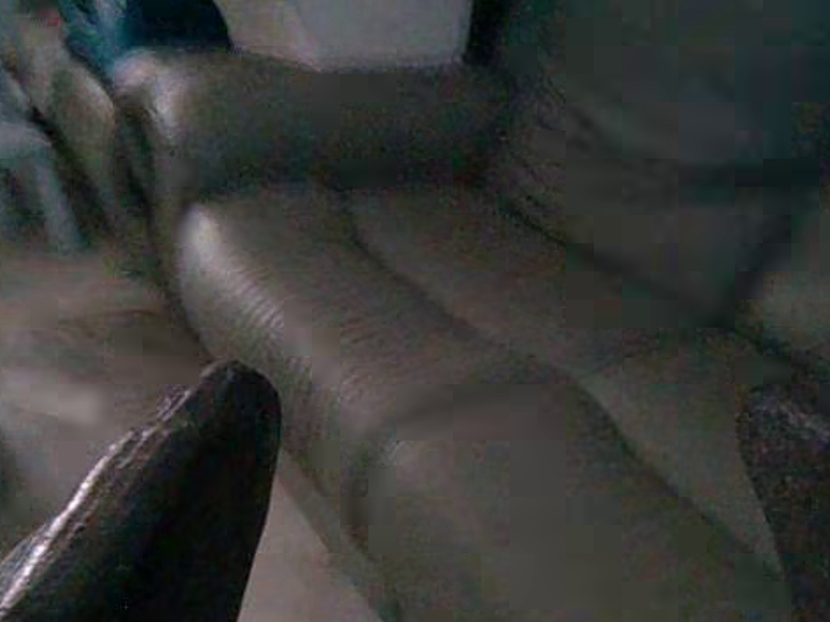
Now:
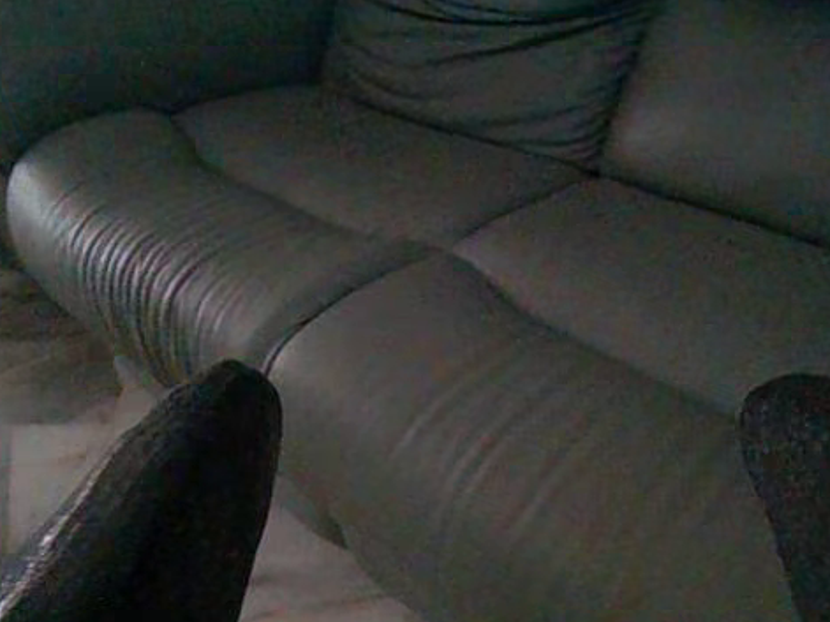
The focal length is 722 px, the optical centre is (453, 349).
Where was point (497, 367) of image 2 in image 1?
[602, 507]
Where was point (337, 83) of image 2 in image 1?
[493, 191]
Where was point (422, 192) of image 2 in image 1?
[555, 313]
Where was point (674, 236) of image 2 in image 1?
hidden
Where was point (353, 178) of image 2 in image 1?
[493, 286]
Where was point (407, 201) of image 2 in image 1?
[540, 319]
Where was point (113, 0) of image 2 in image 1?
[316, 86]
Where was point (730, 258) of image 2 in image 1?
out of view
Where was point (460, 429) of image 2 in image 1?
[556, 561]
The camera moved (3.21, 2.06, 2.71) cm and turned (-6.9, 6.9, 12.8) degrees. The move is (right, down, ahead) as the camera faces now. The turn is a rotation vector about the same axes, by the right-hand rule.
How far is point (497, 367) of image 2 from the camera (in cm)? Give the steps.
Same point in image 1: (602, 507)
Lens distortion: small
Without the rotation = (602, 507) rotated by (6.9, -6.9, -12.8) degrees = (533, 390)
Shift in x = 533 − 497 = 36 px
Pixels from centre = 533 − 453 = 80 px
Depth = (focal length × move right − pixels from centre × move ahead) ÷ shift = (722 × 3.21 − 80 × 2.71) ÷ 36 = (2317.62 − 216.8) ÷ 36 = 2100.82 ÷ 36 = 58.4 cm
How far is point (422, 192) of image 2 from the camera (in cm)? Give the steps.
Same point in image 1: (555, 313)
Lens distortion: small
Without the rotation = (555, 313) rotated by (6.9, -6.9, -12.8) degrees = (449, 214)
Shift in x = 449 − 422 = 27 px
Pixels from centre = 449 − 453 = -4 px
Depth = (focal length × move right − pixels from centre × move ahead) ÷ shift = (722 × 3.21 − (-4) × 2.71) ÷ 27 = (2317.62 − (-10.84)) ÷ 27 = 2328.46 ÷ 27 = 86.2 cm
